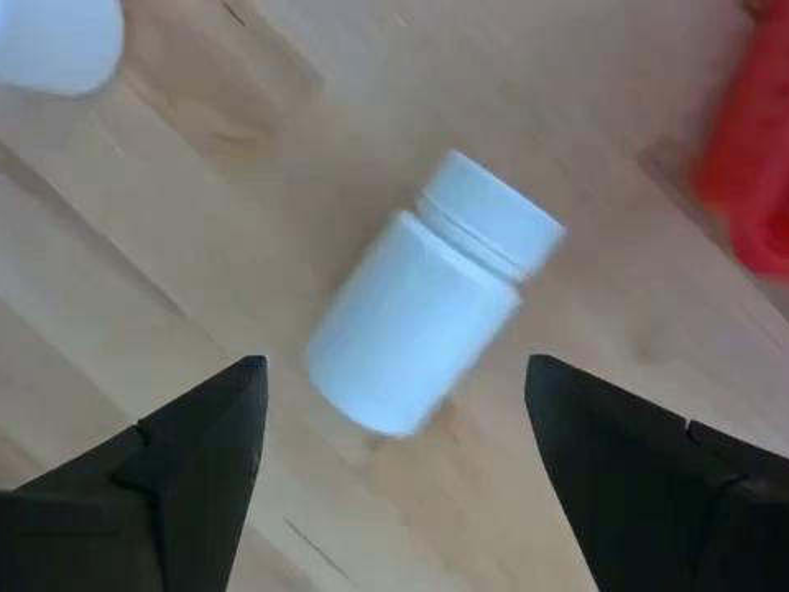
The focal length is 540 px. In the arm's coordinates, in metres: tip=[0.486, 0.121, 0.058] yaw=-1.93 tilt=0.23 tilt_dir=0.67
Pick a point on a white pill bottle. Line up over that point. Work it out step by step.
White pill bottle: at (429, 305)
Spot straight below the gripper: (420, 345)
Offset right in the picture ≈ 0.002 m
Offset up in the picture ≈ 0.011 m
Picture right, in the arm's axes = (cos(yaw), sin(yaw)) = (cos(-1.93), sin(-1.93)) = (-0.352, -0.936)
Picture up, in the arm's axes = (-sin(yaw), cos(yaw)) = (0.936, -0.352)
Move = offset right × picture right + offset up × picture up = 0.002 × (-0.352, -0.936) + 0.011 × (0.936, -0.352) = (0.010, -0.006) m
Target = tip + move = (0.486, 0.121) + (0.010, -0.006) = (0.496, 0.115) m
Distance to move = √(0.010² + (-0.006)²) = 0.012 m
Lined up to begin with (within 0.02 m)? 0.012 < 0.02, so yes
